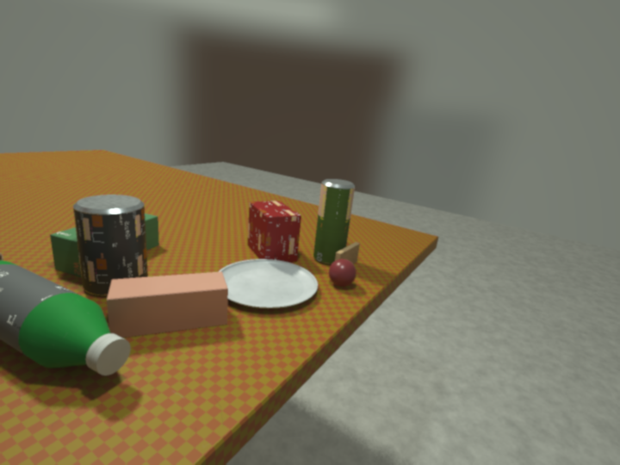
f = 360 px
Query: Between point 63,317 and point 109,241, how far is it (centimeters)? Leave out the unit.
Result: 12.8
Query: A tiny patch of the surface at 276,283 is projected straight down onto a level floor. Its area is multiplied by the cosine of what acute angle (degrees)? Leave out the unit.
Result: 0
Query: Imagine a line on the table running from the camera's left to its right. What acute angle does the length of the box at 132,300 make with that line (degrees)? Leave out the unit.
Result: 22
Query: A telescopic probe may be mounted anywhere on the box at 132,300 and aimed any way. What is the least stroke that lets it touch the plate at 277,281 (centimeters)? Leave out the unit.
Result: 0.4
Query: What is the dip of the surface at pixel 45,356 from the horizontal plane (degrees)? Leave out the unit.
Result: 83
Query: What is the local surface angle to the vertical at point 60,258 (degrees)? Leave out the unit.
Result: 0
